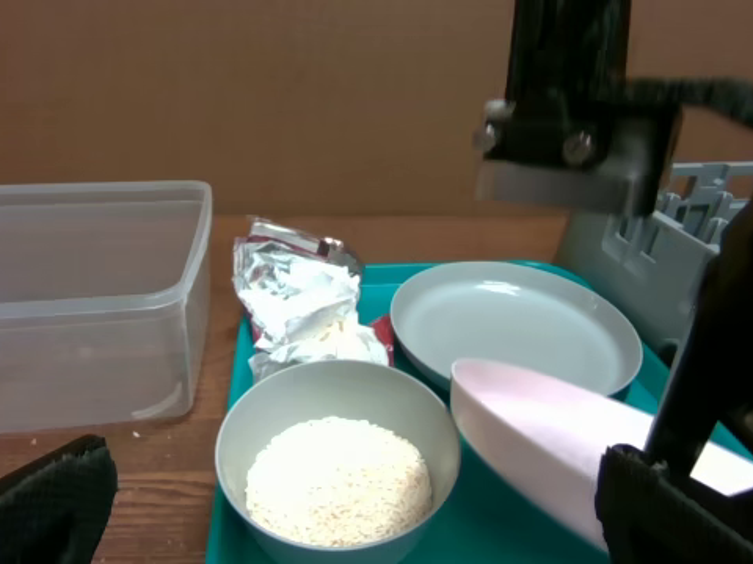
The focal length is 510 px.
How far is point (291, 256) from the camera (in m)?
0.393
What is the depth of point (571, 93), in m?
0.100
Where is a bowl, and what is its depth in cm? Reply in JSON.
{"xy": [344, 389], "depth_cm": 30.3}
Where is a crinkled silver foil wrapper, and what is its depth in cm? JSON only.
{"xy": [298, 271], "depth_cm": 38.8}
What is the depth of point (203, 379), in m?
0.358
